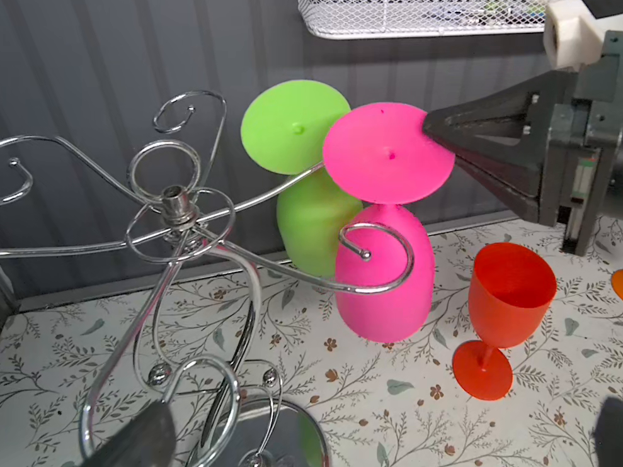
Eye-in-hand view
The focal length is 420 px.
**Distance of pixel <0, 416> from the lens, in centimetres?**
54.5 cm

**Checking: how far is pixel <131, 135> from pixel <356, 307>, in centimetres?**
37.9 cm

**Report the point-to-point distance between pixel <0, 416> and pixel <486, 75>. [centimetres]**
70.2 cm

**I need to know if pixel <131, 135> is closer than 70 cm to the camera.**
Yep

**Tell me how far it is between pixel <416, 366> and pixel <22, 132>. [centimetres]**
52.4 cm

